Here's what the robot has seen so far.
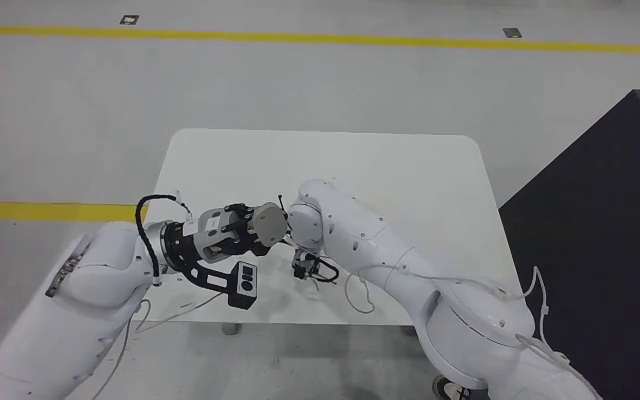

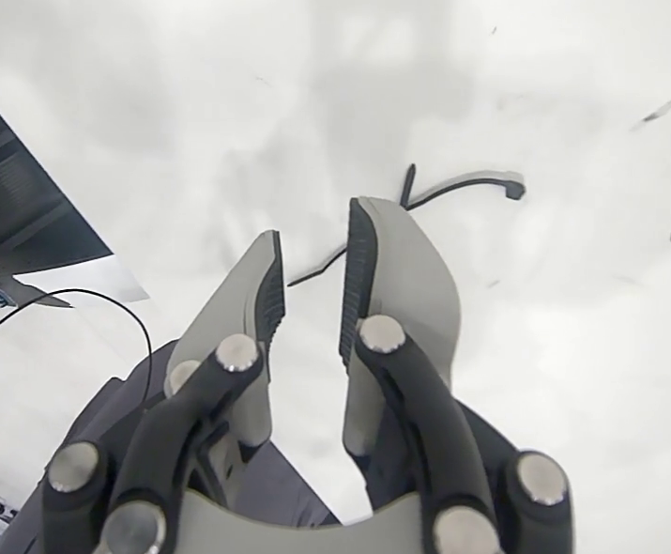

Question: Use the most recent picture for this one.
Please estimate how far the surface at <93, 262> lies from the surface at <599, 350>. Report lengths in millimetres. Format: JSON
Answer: {"value_mm": 778}

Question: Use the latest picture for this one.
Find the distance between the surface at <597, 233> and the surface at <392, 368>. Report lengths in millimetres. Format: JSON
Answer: {"value_mm": 93}

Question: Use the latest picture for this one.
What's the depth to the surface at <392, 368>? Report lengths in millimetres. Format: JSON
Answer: {"value_mm": 84}

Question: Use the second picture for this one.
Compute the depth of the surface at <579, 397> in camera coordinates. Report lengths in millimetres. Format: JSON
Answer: {"value_mm": 199}

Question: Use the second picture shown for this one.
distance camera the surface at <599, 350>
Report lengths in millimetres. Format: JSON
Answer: {"value_mm": 176}

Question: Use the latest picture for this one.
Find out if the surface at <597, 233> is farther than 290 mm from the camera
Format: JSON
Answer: {"value": false}

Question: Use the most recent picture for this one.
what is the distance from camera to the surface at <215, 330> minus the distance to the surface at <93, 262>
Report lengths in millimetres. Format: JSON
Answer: {"value_mm": -662}

